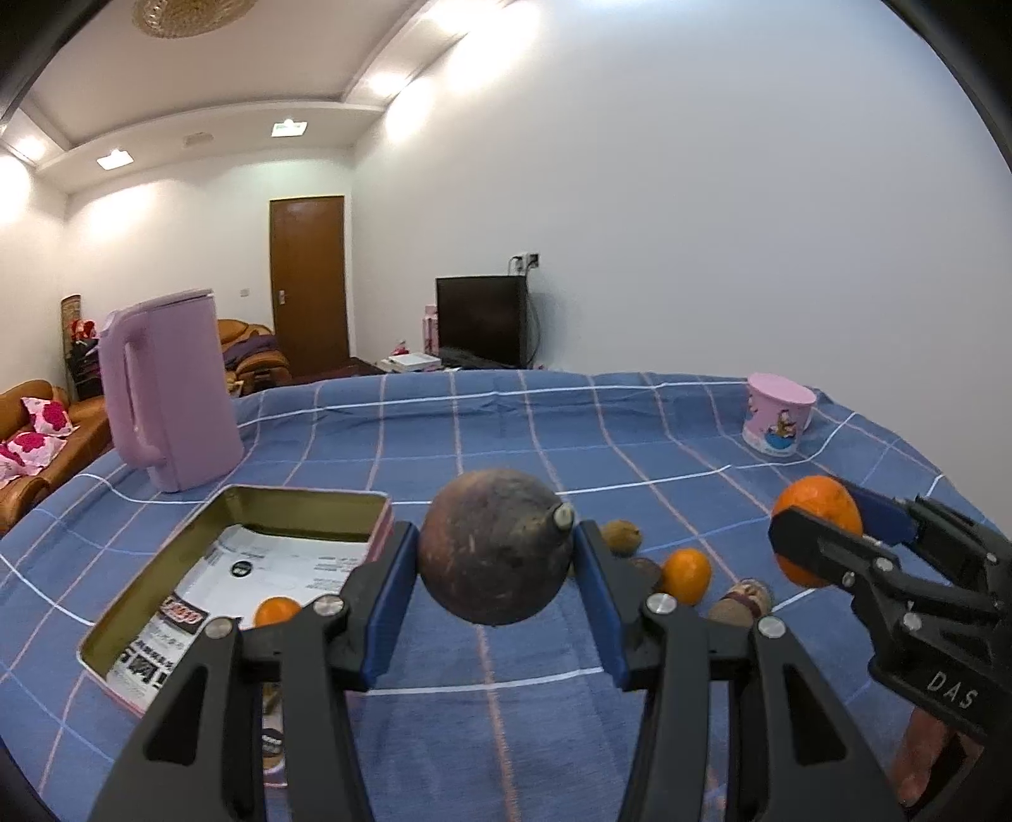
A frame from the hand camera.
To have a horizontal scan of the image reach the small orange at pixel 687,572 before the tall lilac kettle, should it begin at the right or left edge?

right

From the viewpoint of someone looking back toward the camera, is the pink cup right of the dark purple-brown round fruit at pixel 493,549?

no

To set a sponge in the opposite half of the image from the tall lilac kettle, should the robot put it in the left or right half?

right

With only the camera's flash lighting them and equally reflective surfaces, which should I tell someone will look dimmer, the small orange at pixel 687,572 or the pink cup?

the pink cup

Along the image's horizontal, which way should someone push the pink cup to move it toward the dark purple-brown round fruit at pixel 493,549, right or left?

left

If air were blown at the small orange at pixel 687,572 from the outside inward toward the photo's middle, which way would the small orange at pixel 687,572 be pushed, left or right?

left

